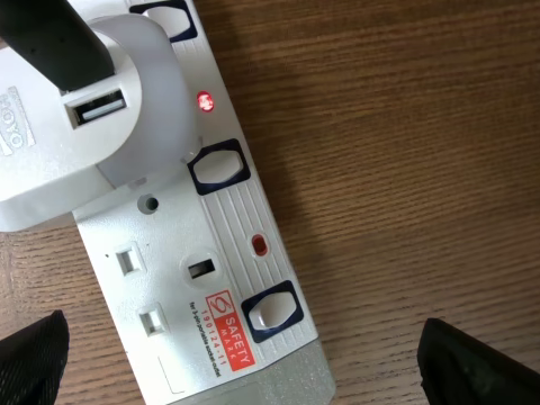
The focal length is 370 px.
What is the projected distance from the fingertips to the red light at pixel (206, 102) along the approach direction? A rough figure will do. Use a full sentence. Along where the gripper points, the separation between its tips and the red light at pixel (206, 102) is 5 cm.
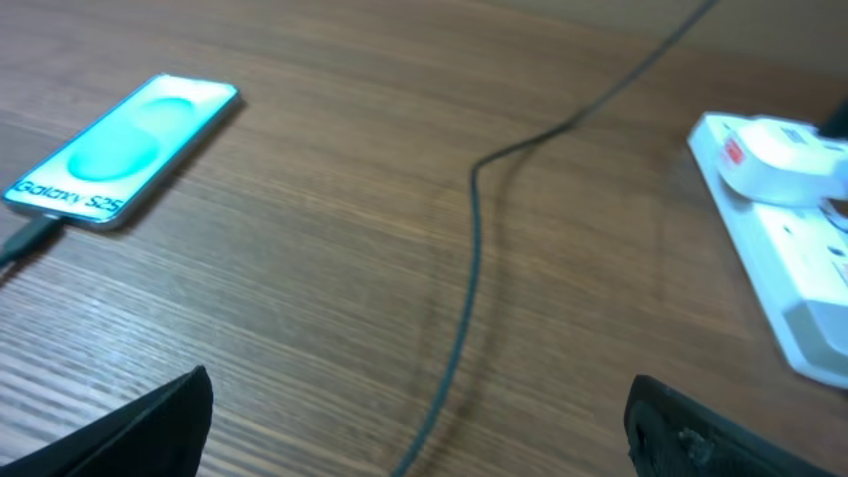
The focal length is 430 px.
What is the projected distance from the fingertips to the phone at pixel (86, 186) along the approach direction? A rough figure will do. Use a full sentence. Along where the gripper points, the separation between its tips and the phone at pixel (86, 186) is 15 cm.
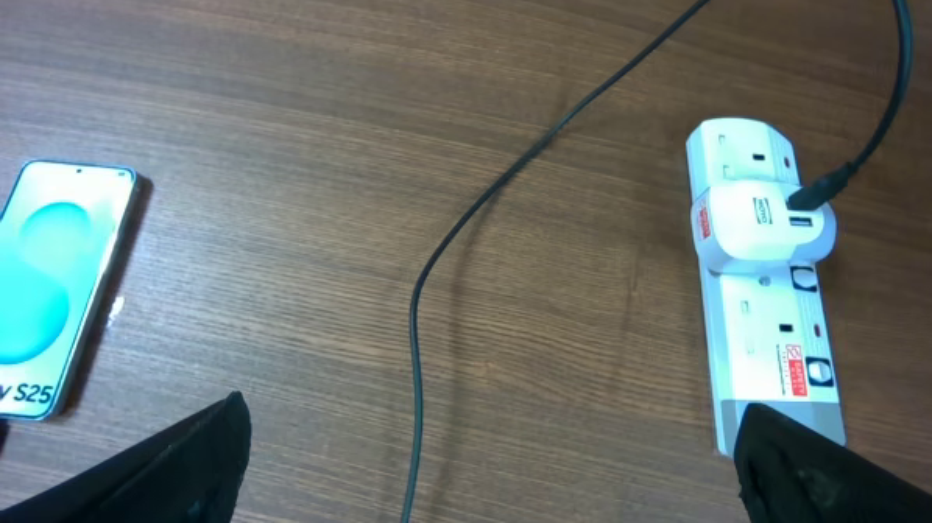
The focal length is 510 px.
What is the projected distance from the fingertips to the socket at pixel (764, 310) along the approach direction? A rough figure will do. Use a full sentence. Along where the gripper points, the separation between its tips and the socket at pixel (764, 310) is 17 cm.
